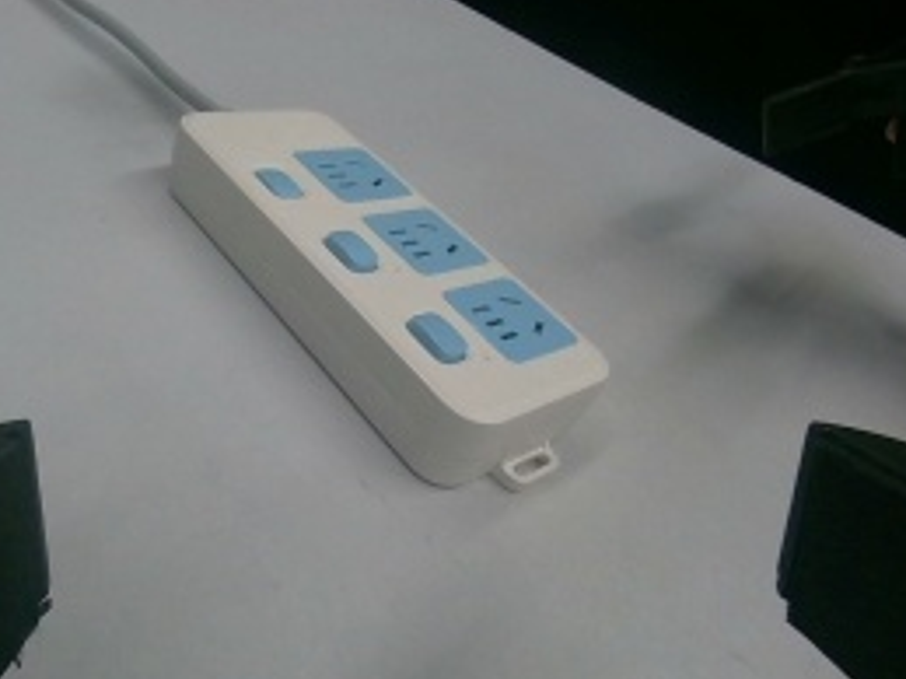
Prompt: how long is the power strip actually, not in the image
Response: Best guess, 16.9 cm.

